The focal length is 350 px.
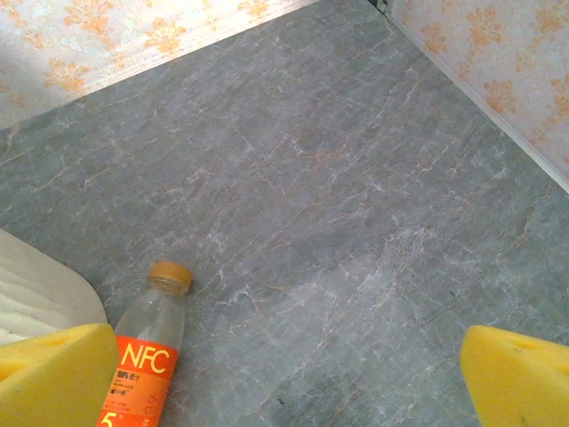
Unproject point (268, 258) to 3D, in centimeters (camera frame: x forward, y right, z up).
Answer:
(36.1, -2.0, -5.0)

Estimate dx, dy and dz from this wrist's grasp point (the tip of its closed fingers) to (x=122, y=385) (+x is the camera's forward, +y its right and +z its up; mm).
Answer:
(169, -127, -98)

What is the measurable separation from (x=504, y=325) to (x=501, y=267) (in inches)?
2.16

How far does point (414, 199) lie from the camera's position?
375 mm

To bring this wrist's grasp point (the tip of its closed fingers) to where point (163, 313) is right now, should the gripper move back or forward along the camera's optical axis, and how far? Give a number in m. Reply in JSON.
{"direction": "forward", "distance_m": 0.212}

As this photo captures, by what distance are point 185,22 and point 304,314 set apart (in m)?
0.422

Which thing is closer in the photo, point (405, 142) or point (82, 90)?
point (405, 142)

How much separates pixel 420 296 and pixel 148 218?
11.94 inches

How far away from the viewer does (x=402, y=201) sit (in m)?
0.376

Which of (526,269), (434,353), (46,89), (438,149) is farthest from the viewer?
(46,89)

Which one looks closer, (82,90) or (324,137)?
(324,137)

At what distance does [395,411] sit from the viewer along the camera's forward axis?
0.290 m

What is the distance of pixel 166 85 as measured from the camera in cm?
49.0

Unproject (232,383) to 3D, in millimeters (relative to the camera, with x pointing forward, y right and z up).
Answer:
(311, -50, -156)

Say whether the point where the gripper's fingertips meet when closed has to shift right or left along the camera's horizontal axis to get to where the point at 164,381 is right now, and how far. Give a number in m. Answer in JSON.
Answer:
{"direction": "left", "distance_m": 0.102}

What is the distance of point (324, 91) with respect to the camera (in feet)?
1.502

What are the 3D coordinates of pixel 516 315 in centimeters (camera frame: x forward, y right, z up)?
(31.4, 20.8, -9.6)

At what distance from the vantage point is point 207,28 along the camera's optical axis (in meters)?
0.501

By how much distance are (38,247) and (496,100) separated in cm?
60.6

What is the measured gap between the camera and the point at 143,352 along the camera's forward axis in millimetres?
277

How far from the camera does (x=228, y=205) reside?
39.4cm

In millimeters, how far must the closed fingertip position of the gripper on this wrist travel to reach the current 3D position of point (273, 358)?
246

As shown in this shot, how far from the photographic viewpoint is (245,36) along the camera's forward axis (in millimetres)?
523

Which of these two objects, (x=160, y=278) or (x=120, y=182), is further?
(x=120, y=182)

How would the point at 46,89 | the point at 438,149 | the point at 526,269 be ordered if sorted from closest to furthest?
the point at 526,269
the point at 438,149
the point at 46,89

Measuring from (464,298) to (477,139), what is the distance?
191 mm

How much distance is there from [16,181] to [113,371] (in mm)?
465
